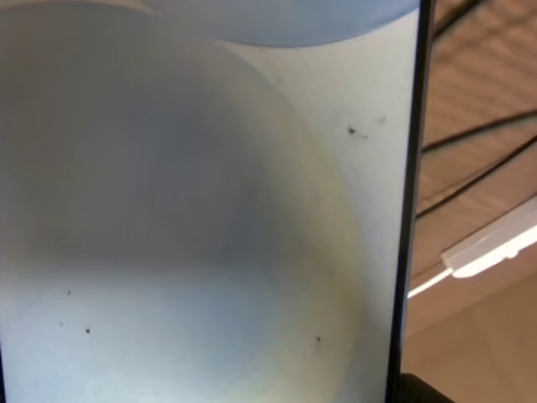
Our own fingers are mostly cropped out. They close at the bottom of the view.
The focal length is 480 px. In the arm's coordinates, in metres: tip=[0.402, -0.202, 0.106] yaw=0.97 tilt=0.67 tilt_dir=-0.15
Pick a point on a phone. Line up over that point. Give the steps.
Phone: at (195, 84)
Where the gripper would land: (196, 393)
Offset right in the image: about 0.013 m
Offset up in the image: about 0.045 m
Image right, in the arm's axes = (cos(yaw), sin(yaw)) = (cos(0.97), sin(0.97)) = (0.565, 0.825)
Image up, in the arm's axes = (-sin(yaw), cos(yaw)) = (-0.825, 0.565)
Move = offset right * image right + offset up * image up = 0.013 * (0.565, 0.825) + 0.045 * (-0.825, 0.565) = (-0.030, 0.036) m
Goal = tip + move = (0.402, -0.202) + (-0.030, 0.036) = (0.372, -0.166) m
Distance to move = sqrt((-0.030)^2 + 0.036^2) = 0.047 m
Lined up before the move (within 0.02 m)? 0.047 >= 0.02, so no
